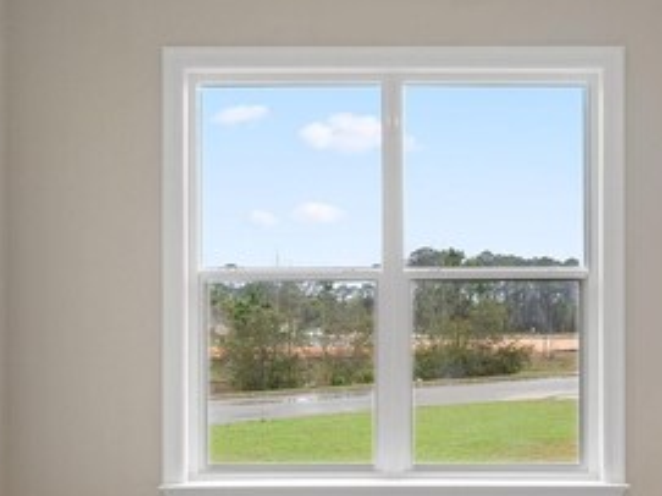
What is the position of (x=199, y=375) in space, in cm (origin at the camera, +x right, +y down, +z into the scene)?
(-57, 56, 405)

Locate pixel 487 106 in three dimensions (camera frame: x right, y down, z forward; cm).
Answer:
(69, -62, 408)

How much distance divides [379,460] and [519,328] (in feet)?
2.78

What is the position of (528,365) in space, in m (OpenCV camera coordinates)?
(0.88, 0.52, 3.99)

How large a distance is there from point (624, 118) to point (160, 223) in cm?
203

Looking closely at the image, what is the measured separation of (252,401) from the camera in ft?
13.3

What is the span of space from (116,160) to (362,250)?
112 cm

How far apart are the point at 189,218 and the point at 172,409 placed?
0.83m

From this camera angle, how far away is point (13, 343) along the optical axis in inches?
157

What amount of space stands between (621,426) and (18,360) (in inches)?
102

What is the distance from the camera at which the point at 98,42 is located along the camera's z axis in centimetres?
407

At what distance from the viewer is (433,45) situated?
398 cm

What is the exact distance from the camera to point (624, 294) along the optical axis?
3.85 meters

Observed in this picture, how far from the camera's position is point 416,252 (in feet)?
13.3

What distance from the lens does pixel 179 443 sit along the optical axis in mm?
3926

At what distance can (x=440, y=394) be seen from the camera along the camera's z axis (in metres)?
4.01

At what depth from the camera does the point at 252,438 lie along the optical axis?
405 centimetres

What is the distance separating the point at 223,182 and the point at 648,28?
6.38 ft
